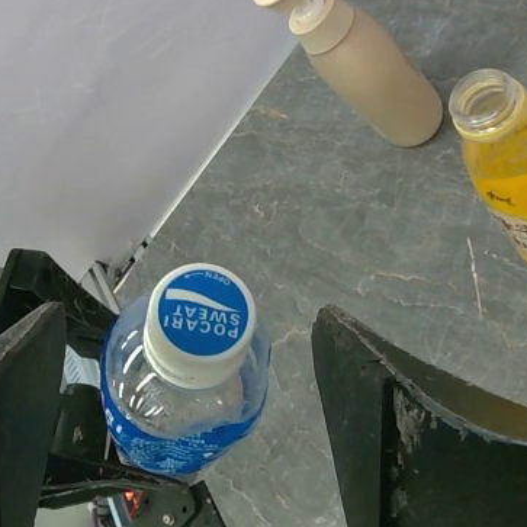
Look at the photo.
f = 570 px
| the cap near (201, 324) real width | 1.1 inches |
